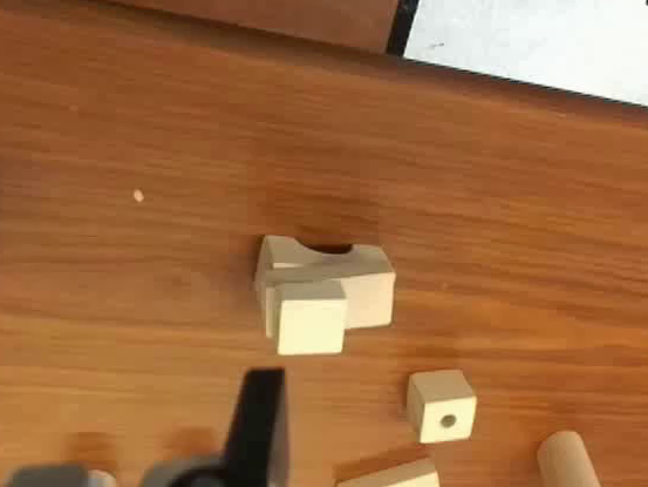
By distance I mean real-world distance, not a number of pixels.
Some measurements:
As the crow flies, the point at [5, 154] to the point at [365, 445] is 25.5 cm.
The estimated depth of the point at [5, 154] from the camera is 38.0 cm.
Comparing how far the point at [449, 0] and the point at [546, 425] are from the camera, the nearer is the point at [546, 425].
